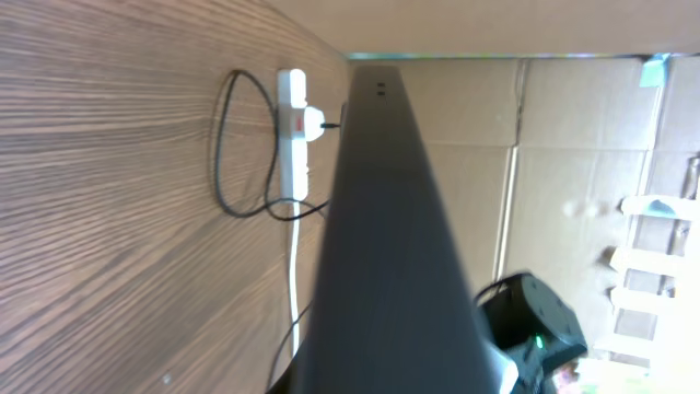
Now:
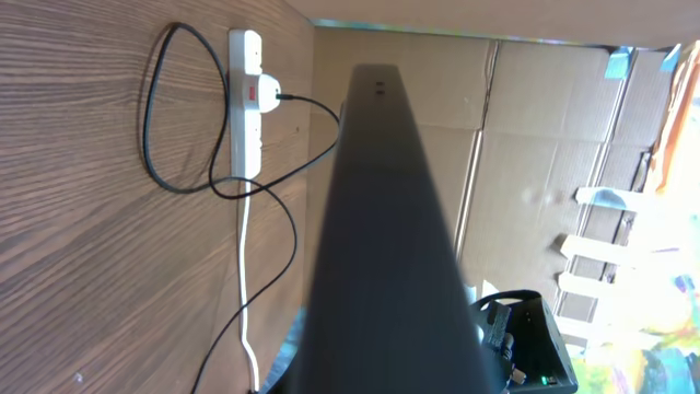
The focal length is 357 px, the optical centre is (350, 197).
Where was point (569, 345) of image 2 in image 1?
[630, 365]
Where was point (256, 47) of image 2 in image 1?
[301, 83]
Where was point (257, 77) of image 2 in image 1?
[303, 109]
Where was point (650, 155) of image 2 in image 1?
[697, 161]
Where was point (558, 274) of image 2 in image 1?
[610, 289]
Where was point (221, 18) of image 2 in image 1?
[270, 61]
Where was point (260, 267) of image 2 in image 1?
[308, 287]
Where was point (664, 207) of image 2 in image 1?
out of view
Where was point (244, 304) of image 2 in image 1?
[294, 322]
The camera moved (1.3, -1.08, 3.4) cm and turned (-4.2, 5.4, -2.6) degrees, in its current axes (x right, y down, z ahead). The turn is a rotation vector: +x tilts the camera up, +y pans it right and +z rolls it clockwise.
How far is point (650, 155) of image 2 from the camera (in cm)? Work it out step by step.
Match in image 1: (697, 161)
Lens distortion: small
Corrected for the turn = (697, 161) rotated by (4.2, -5.4, 2.6) degrees = (641, 152)
Shift in x = 641 − 650 = -9 px, too small to triangulate
Depth by eye ≈ 87.3 cm
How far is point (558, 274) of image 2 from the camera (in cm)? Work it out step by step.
Match in image 1: (610, 289)
Lens distortion: small
Corrected for the turn = (610, 289) rotated by (4.2, -5.4, 2.6) degrees = (555, 267)
Shift in y = 267 − 274 = -7 px, too small to triangulate
Depth by eye ≈ 100.0 cm
